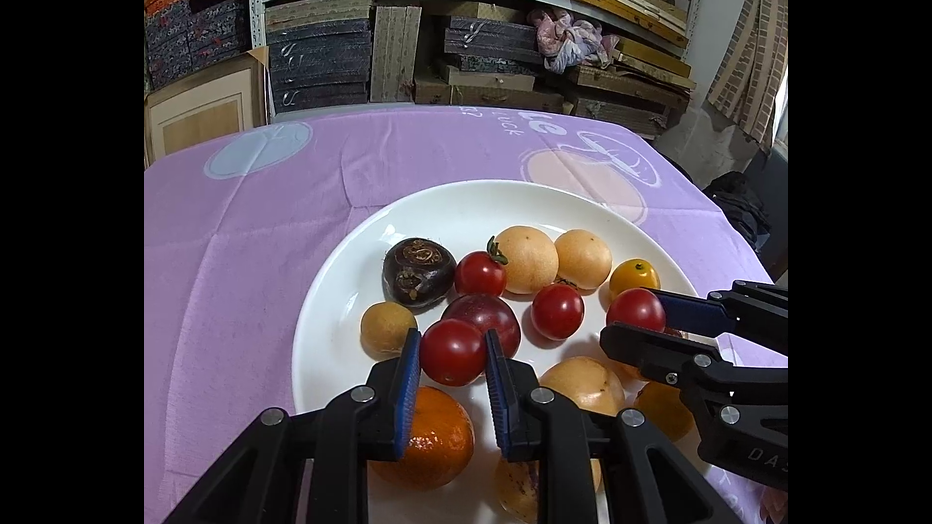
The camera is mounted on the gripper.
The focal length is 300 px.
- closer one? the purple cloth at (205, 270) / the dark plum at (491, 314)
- The dark plum.
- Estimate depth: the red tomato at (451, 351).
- Roughly 109 millimeters.
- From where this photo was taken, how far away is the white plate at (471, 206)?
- Roughly 221 millimeters.
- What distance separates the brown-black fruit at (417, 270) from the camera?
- Roughly 167 millimeters.
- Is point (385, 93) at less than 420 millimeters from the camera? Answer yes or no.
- No.
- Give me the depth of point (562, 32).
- Roughly 863 millimeters.
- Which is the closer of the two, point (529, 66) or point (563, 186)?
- Point (563, 186).
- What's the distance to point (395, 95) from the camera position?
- Roughly 1022 millimeters.
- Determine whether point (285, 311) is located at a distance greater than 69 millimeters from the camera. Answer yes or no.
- Yes.
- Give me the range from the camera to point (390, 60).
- Roughly 909 millimeters.
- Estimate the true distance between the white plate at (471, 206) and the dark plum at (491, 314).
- Roughly 108 millimeters.
